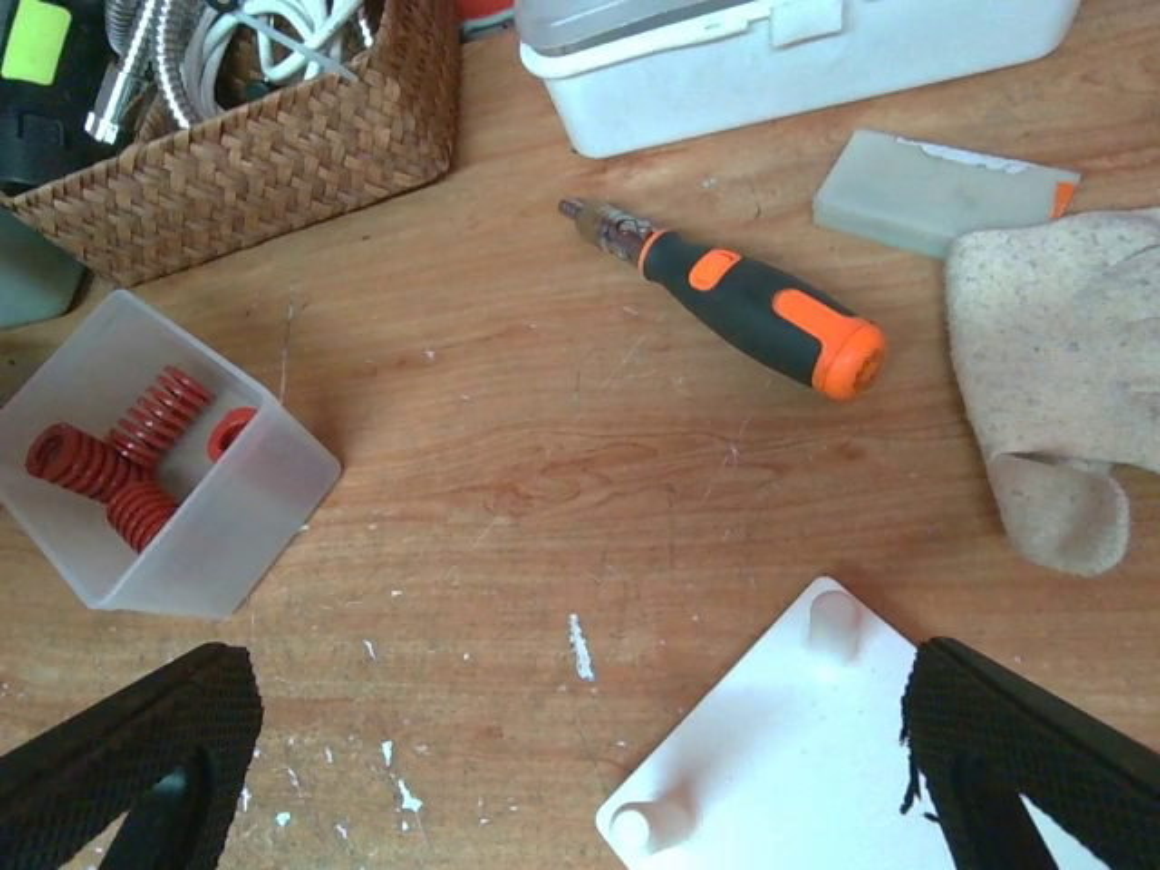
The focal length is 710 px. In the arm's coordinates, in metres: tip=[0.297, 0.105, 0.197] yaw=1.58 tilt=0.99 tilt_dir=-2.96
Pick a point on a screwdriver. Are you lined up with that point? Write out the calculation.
Screwdriver: pixel (763, 309)
Going straight down, the gripper lands at: (717, 757)
Offset right in the picture ≈ 0.037 m
Offset up in the picture ≈ 0.166 m
Picture right, in the arm's axes = (cos(yaw), sin(yaw)) = (cos(1.58), sin(1.58)) = (-0.009, 1.000)
Picture up, in the arm's axes = (-sin(yaw), cos(yaw)) = (-1.000, -0.009)
Move = offset right * picture right + offset up * picture up = 0.037 * (-0.009, 1.000) + 0.166 * (-1.000, -0.009) = (-0.166, 0.036) m
New position = tip + move = (0.297, 0.105) + (-0.166, 0.036) = (0.131, 0.141) m
Length of the move = sqrt((-0.166)^2 + 0.036^2) = 0.170 m
Lined up (within 0.02 m)? 0.170 >= 0.02, so no
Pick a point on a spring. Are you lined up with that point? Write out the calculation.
Spring: pixel (66, 457)
Going straight down, the gripper lands at: (717, 757)
Offset right in the picture ≈ -0.298 m
Offset up in the picture ≈ 0.135 m
Picture right, in the arm's axes = (cos(yaw), sin(yaw)) = (cos(1.58), sin(1.58)) = (-0.009, 1.000)
Picture up, in the arm's axes = (-sin(yaw), cos(yaw)) = (-1.000, -0.009)
Move = offset right * picture right + offset up * picture up = -0.298 * (-0.009, 1.000) + 0.135 * (-1.000, -0.009) = (-0.132, -0.299) m
New position = tip + move = (0.297, 0.105) + (-0.132, -0.299) = (0.165, -0.194) m
Length of the move = sqrt((-0.132)^2 + (-0.299)^2) = 0.327 m
Lined up (within 0.02 m)? 0.327 >= 0.02, so no
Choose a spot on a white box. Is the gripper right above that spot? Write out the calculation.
White box: pixel (247, 502)
Going straight down, the gripper lands at: (717, 757)
Offset right in the picture ≈ -0.193 m
Offset up in the picture ≈ 0.104 m
Picture right, in the arm's axes = (cos(yaw), sin(yaw)) = (cos(1.58), sin(1.58)) = (-0.009, 1.000)
Picture up, in the arm's axes = (-sin(yaw), cos(yaw)) = (-1.000, -0.009)
Move = offset right * picture right + offset up * picture up = -0.193 * (-0.009, 1.000) + 0.104 * (-1.000, -0.009) = (-0.102, -0.194) m
New position = tip + move = (0.297, 0.105) + (-0.102, -0.194) = (0.195, -0.089) m
Length of the move = sqrt((-0.102)^2 + (-0.194)^2) = 0.219 m
Lined up (within 0.02 m)? 0.219 >= 0.02, so no
